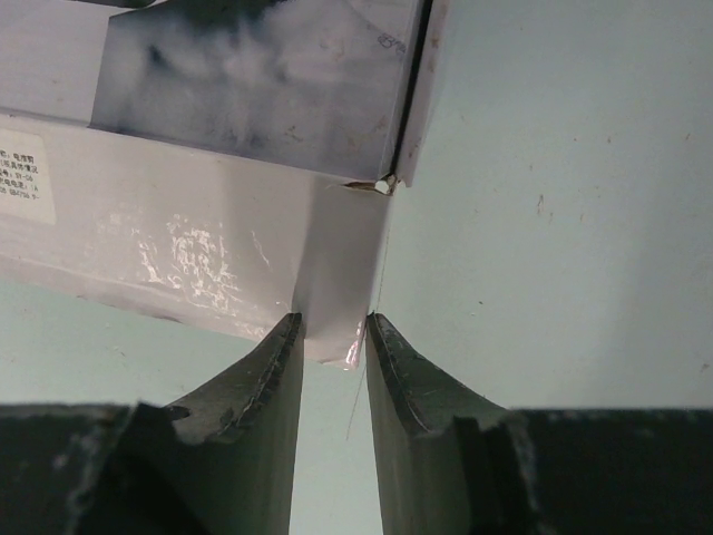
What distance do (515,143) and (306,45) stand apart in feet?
0.408

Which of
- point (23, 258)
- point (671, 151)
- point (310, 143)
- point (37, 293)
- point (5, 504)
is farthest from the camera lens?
point (37, 293)

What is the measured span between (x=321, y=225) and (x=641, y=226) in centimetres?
16.5

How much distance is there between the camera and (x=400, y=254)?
0.791 ft

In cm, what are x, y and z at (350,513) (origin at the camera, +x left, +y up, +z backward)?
(0.4, -14.1, -27.4)

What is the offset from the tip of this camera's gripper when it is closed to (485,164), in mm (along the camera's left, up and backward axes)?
(-67, 66, -78)

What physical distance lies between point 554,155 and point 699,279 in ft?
0.286

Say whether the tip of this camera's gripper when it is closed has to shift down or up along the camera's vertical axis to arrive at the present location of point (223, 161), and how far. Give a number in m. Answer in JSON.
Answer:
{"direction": "up", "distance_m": 0.048}

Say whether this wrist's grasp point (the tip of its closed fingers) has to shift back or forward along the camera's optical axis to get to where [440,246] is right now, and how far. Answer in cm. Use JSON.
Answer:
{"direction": "forward", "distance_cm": 8.8}

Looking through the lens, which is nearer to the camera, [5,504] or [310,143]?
[5,504]

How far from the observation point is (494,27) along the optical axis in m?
0.216

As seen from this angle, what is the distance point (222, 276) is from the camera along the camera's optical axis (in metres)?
0.147

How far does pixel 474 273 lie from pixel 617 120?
92mm

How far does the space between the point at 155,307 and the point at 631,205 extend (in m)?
0.206

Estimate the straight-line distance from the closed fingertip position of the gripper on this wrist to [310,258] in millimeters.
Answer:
24

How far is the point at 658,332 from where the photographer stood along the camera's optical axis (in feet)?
0.758

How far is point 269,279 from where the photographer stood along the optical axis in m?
0.144

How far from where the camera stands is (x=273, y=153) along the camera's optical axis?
134mm

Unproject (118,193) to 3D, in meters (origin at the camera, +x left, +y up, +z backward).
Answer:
(0.073, 0.023, -0.143)

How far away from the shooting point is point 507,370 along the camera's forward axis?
0.245m

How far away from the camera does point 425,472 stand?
0.189ft

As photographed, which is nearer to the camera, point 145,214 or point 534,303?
point 145,214

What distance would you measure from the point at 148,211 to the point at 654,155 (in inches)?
8.31

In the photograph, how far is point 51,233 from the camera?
152 mm

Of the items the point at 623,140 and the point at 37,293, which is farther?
the point at 37,293

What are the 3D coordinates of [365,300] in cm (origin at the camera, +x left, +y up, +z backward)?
(-0.3, -1.0, -14.2)

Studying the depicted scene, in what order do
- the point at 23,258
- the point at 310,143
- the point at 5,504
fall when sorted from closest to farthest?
the point at 5,504 < the point at 310,143 < the point at 23,258
